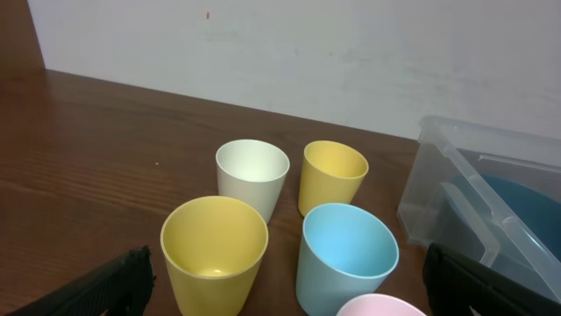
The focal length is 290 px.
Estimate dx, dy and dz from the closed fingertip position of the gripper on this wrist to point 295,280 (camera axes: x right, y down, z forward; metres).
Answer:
(0.014, 0.087, 0.186)

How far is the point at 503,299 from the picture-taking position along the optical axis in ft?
0.187

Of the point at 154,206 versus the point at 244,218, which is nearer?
the point at 244,218

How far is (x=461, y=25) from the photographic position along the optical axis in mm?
477

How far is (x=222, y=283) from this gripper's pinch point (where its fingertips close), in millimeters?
103

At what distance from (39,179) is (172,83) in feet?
1.044

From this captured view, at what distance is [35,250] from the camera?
26.0cm

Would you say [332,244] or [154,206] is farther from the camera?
[154,206]

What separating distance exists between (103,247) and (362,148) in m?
0.429

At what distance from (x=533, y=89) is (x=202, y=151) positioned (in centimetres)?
60.3

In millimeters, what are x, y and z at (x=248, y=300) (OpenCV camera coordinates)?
(-30, 128, 255)

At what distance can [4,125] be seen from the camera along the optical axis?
412mm

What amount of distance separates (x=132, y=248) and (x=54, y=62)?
54.2 centimetres

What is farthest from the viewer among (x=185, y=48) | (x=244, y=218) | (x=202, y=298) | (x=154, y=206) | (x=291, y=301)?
(x=185, y=48)

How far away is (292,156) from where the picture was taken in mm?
471

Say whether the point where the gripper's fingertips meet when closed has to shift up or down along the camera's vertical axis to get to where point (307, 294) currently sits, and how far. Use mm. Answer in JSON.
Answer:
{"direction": "down", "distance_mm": 82}

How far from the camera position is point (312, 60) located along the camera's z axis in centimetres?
53.2

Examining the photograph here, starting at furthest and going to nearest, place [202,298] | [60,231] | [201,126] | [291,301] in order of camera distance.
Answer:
[201,126] > [60,231] > [291,301] > [202,298]

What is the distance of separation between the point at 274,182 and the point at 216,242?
3.01 inches

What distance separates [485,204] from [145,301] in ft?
0.733

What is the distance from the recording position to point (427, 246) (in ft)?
1.058

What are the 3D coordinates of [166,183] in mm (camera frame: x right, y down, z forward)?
(-149, 33, 367)

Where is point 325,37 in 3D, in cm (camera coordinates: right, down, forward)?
(7.8, -21.8, 50.9)

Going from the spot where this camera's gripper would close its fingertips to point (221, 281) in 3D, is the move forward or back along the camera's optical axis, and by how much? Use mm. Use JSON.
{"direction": "forward", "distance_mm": 83}

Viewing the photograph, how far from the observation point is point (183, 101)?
583mm

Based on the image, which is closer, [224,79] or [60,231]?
[60,231]

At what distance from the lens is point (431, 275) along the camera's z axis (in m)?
0.075
